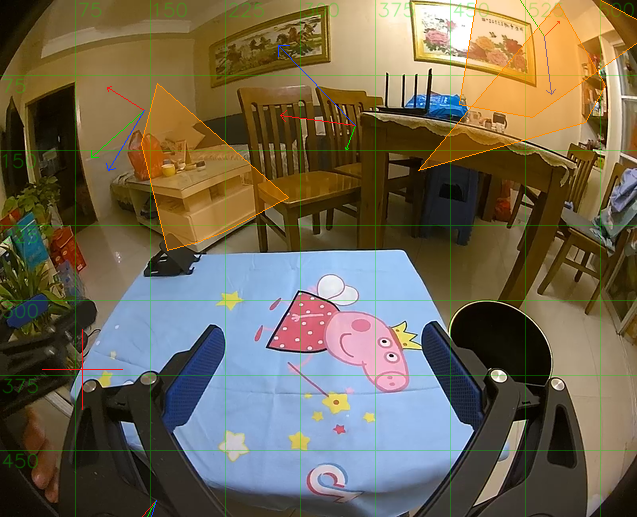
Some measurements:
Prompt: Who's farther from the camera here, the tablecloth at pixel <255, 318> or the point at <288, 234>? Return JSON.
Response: {"result": "point at <288, 234>"}

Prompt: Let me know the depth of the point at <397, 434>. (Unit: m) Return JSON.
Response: {"result_m": 0.21}

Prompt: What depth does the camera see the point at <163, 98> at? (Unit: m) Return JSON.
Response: {"result_m": 2.40}

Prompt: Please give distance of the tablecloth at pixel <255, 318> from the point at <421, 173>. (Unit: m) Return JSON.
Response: {"result_m": 1.37}

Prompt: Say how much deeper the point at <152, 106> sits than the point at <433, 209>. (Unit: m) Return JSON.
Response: {"result_m": 0.90}

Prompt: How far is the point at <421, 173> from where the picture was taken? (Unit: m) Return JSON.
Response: {"result_m": 1.37}

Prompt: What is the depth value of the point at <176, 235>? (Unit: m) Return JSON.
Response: {"result_m": 1.43}

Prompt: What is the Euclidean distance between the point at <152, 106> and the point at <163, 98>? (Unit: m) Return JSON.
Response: {"result_m": 0.22}

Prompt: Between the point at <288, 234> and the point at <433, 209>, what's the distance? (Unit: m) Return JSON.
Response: {"result_m": 0.97}

